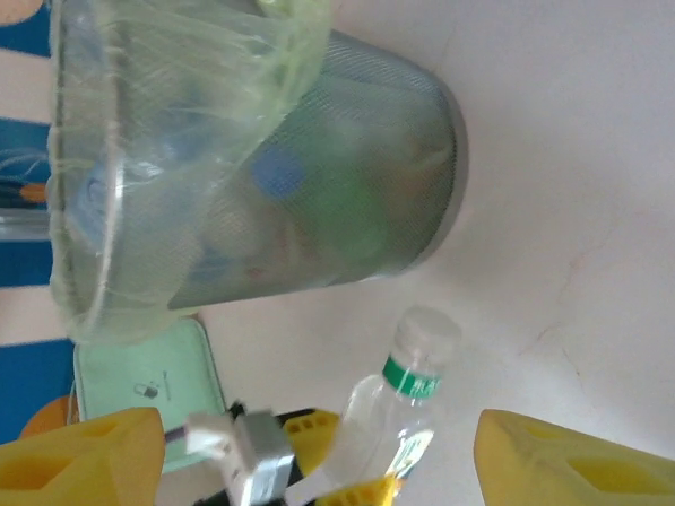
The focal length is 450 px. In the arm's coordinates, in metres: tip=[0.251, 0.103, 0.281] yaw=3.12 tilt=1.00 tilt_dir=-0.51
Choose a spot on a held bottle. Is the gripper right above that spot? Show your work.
Held bottle: pixel (400, 412)
Going straight down, the gripper lands: right of the picture
Offset right in the picture: about -0.132 m
Offset up in the picture: about -0.075 m
Picture right, in the arm's axes = (cos(yaw), sin(yaw)) = (cos(3.12), sin(3.12)) = (-1.000, 0.022)
Picture up, in the arm's axes = (-sin(yaw), cos(yaw)) = (-0.022, -1.000)
Move = offset right * picture right + offset up * picture up = -0.132 * (-1.000, 0.022) + (-0.075) * (-0.022, -1.000) = (0.134, 0.072) m
New position = tip + move = (0.251, 0.103) + (0.134, 0.072) = (0.385, 0.175) m
Distance to move = sqrt(0.134^2 + 0.072^2) = 0.152 m
Lined up (within 0.02 m)? 0.152 >= 0.02, so no
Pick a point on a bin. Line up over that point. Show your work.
Bin: pixel (406, 136)
Going straight down, the gripper lands: right of the picture
Offset right in the picture: about -0.156 m
Offset up in the picture: about 0.119 m
Picture right, in the arm's axes = (cos(yaw), sin(yaw)) = (cos(3.12), sin(3.12)) = (-1.000, 0.022)
Picture up, in the arm's axes = (-sin(yaw), cos(yaw)) = (-0.022, -1.000)
Move = offset right * picture right + offset up * picture up = -0.156 * (-1.000, 0.022) + 0.119 * (-0.022, -1.000) = (0.153, -0.122) m
New position = tip + move = (0.251, 0.103) + (0.153, -0.122) = (0.404, -0.019) m
Distance to move = sqrt(0.153^2 + (-0.122)^2) = 0.196 m
Already lined up (within 0.02 m)? 0.196 >= 0.02, so no
